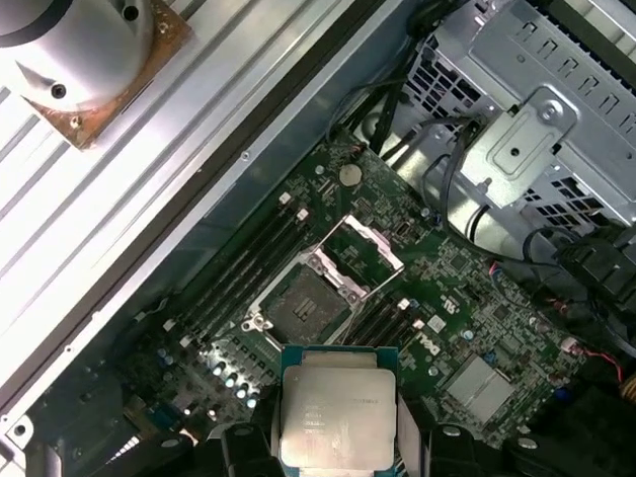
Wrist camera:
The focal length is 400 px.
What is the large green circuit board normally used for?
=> It connects a computer's parts so they can work together.
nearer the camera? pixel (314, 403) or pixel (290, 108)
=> It's pixel (314, 403).
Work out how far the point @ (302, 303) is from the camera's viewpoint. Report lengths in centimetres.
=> That's 35 cm.
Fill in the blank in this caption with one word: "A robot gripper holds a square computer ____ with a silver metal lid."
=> processor
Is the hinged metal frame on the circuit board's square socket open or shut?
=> It is open, swung up away from the socket.
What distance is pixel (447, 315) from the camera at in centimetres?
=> Approximately 36 cm.
